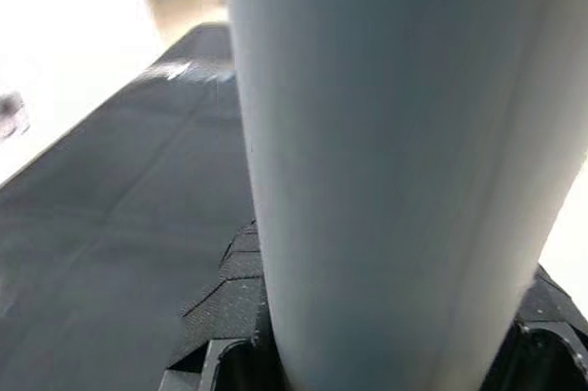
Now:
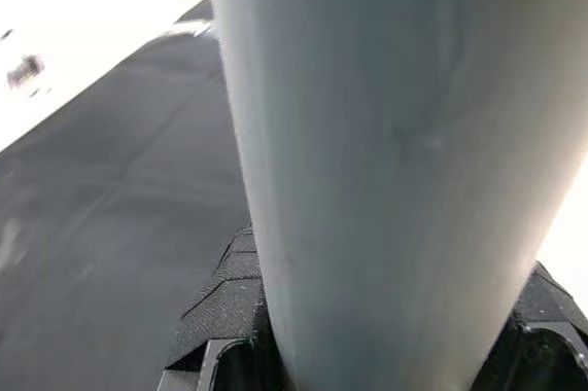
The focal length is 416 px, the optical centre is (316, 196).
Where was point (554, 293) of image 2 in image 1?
on the gripper
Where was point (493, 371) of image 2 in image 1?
on the gripper
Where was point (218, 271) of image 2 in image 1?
on the gripper
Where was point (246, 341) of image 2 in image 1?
on the gripper
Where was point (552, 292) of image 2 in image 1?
on the gripper
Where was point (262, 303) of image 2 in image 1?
on the gripper
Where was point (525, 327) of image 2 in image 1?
on the gripper
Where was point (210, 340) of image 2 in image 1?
on the gripper
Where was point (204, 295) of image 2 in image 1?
on the gripper
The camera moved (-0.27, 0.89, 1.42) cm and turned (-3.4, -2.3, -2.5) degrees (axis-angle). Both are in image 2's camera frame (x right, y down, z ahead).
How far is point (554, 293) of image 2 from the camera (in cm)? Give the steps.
Same point in image 1: it moves with the camera, so can't triangulate
Depth by eye ≈ 6.7 cm
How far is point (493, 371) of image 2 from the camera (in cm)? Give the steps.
Same point in image 1: it moves with the camera, so can't triangulate
Depth by eye ≈ 6.5 cm
